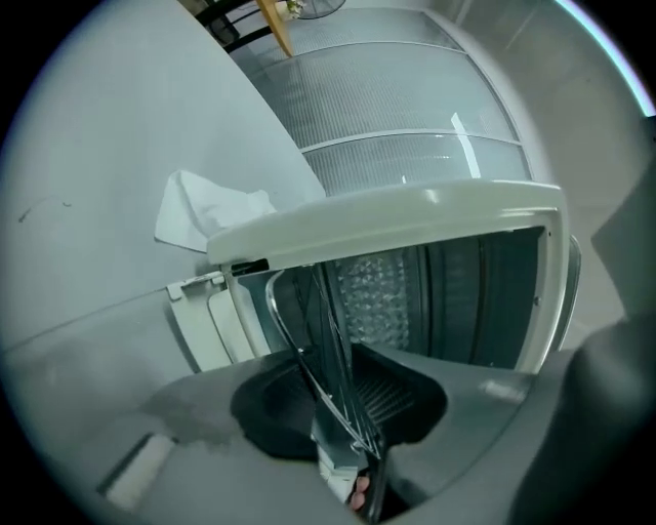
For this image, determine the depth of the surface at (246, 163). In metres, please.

Around 0.152 metres.

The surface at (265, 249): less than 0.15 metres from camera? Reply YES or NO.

YES

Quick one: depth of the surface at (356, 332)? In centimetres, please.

Roughly 33.1 centimetres.

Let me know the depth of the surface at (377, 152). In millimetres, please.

Somewhere near 740 millimetres.

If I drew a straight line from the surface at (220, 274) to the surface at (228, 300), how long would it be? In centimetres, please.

Estimated: 1.6 centimetres.

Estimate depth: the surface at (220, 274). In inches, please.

Roughly 3.0 inches from the viewpoint.

